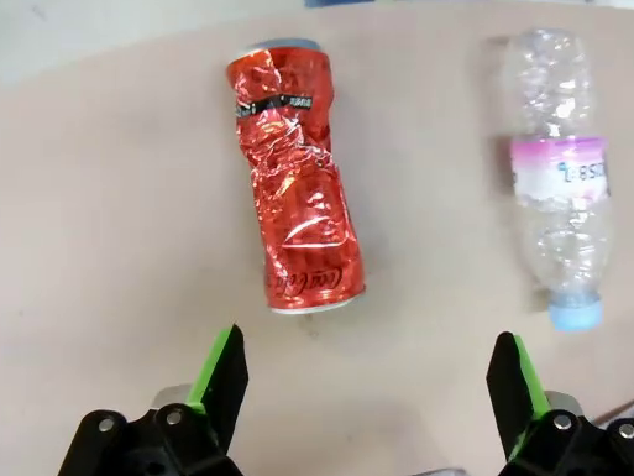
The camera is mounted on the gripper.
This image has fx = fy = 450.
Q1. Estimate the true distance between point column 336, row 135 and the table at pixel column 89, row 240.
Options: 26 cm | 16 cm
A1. 16 cm

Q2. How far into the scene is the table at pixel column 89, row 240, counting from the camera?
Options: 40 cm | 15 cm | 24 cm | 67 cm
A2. 24 cm

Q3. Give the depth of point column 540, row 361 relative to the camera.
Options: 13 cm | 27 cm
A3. 27 cm

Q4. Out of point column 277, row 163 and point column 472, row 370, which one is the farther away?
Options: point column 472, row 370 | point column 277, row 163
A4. point column 472, row 370

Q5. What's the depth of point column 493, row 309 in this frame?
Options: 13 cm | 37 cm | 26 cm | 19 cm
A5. 26 cm

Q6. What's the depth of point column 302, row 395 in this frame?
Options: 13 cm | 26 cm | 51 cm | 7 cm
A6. 26 cm

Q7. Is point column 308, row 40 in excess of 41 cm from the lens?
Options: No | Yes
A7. No

